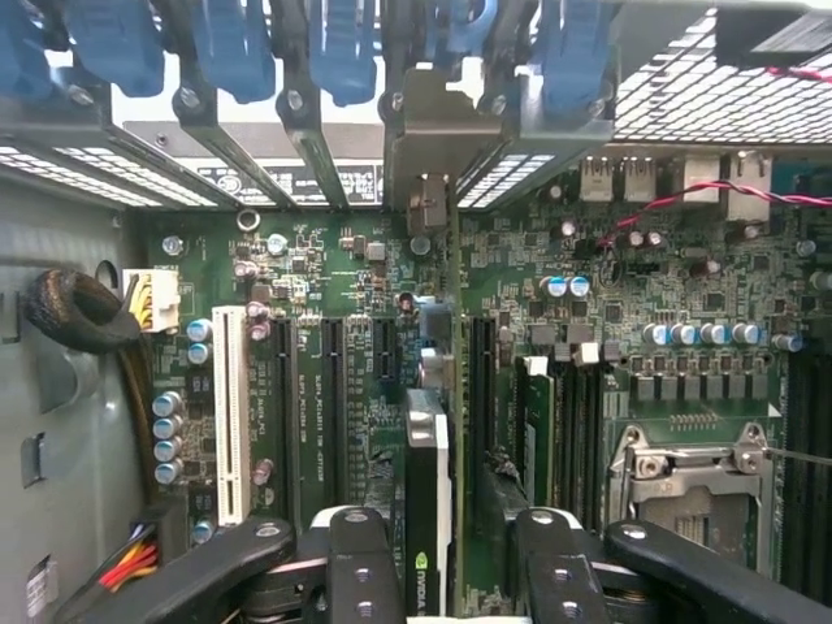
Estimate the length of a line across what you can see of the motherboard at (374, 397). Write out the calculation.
True span ≈ 27.0 cm
Edge pixels: (153, 406), (784, 383)
Apparent span = √((784 − 153)² + (406 − 383)²) = 631 px
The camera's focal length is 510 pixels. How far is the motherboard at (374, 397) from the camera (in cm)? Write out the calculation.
Distance from the camera = focal length × true span / apparent span = 510 × 27.0 / 631 = 21.8 cm
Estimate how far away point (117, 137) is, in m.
0.107
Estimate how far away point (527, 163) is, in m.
0.126
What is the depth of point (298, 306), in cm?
21.1
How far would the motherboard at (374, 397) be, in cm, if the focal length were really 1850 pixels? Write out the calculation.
Distance from the camera = focal length × true span / apparent span = 1850 × 27.0 / 631 = 79.2 cm
